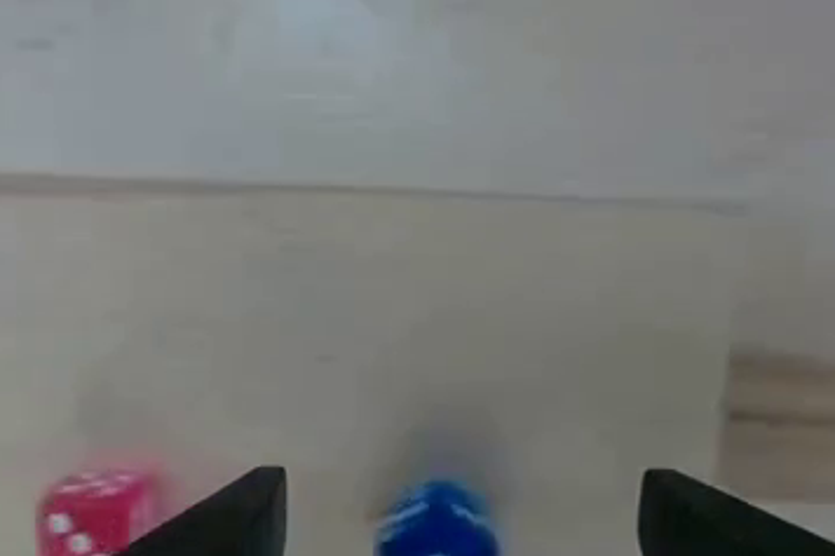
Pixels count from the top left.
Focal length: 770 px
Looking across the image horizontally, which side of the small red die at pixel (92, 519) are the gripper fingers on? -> Right.
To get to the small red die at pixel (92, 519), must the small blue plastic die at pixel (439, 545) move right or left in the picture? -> Left.
